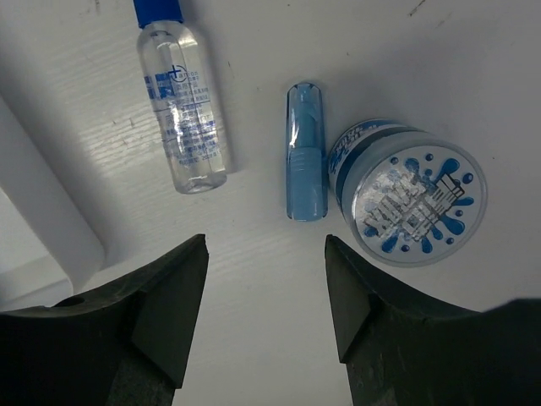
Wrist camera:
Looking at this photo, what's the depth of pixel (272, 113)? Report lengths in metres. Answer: 0.203 metres
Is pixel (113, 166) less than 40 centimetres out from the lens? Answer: yes
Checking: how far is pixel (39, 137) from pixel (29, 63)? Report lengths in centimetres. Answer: 4.3 centimetres
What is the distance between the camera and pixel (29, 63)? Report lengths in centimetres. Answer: 19.2 centimetres
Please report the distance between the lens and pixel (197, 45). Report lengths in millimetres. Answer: 187 millimetres
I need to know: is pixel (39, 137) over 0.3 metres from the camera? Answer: no
